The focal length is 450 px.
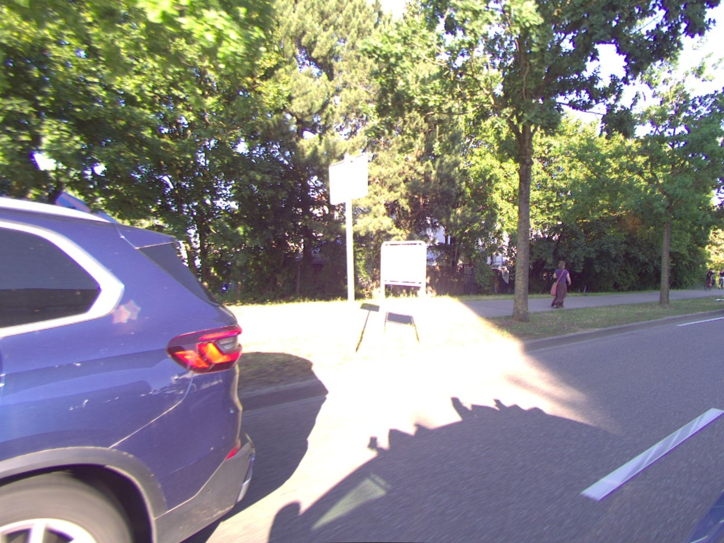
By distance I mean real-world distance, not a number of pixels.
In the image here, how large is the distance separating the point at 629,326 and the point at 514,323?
3067mm

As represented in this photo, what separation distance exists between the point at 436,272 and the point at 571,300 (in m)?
9.92

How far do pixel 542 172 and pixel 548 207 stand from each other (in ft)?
10.0

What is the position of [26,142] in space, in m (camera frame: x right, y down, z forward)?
(-8.59, -3.19, 11.81)

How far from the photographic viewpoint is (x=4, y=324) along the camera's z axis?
1659 mm

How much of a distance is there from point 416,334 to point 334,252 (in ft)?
39.4

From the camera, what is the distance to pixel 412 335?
8.67 m

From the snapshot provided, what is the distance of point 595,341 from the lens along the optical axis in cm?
898

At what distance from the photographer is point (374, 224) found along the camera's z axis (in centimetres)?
1817

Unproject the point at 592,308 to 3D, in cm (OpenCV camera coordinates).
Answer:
(763, 118, 1462)

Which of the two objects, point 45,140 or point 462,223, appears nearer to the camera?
point 45,140

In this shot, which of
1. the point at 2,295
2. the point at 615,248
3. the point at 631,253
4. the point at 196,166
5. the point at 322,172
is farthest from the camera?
the point at 631,253

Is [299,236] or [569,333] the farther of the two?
[299,236]

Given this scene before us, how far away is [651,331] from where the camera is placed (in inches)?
412

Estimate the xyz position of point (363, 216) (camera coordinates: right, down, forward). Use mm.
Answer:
(75, -2264, 19102)

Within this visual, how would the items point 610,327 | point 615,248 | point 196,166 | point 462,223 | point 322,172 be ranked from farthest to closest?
point 615,248 > point 196,166 > point 462,223 > point 322,172 > point 610,327

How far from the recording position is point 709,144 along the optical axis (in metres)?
14.3

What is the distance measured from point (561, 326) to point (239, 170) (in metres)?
10.7

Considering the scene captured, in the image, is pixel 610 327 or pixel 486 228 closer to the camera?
pixel 610 327

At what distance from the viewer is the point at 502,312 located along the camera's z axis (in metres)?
12.9

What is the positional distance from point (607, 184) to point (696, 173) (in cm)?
304

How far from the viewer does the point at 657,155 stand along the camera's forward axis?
1612 cm

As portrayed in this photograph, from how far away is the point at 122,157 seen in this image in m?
12.7
